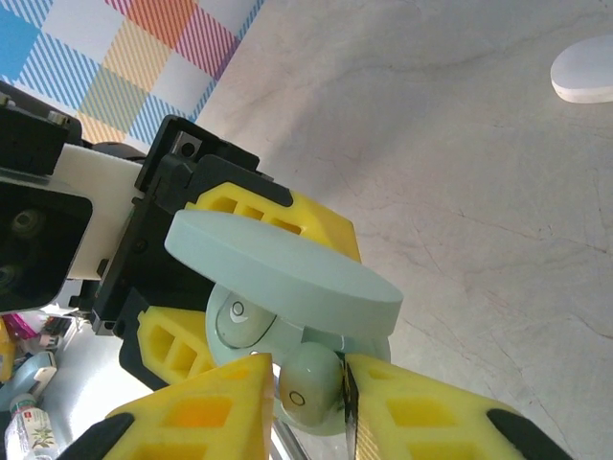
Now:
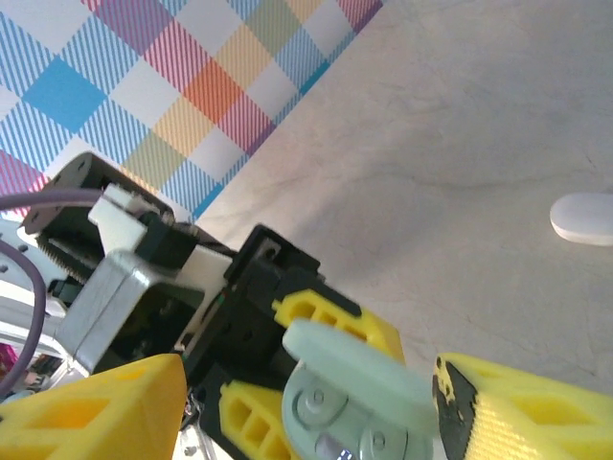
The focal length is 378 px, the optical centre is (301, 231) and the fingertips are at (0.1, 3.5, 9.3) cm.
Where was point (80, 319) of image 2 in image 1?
out of view
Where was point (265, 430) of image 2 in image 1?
[193, 358]
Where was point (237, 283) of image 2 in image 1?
[147, 190]
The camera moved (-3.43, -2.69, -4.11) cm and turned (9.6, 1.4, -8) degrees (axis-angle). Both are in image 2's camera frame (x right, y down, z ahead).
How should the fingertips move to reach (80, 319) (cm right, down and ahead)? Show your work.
Same point in image 1: out of view, so can't triangulate
Depth by eye ≈ 12.6 cm
Right of the camera = (x - centre x) * depth / focal length = (80 - 301) * 12.6 / 378 = -7.4 cm
Down from the camera = (y - centre y) * depth / focal length = (319 - 231) * 12.6 / 378 = 2.9 cm
From the fingertips = (right, down, depth) - fingertips = (-7.4, 2.9, 12.6) - (0.1, 3.5, 9.3) = (-7.5, -0.6, 3.3) cm
Between the fingers? no
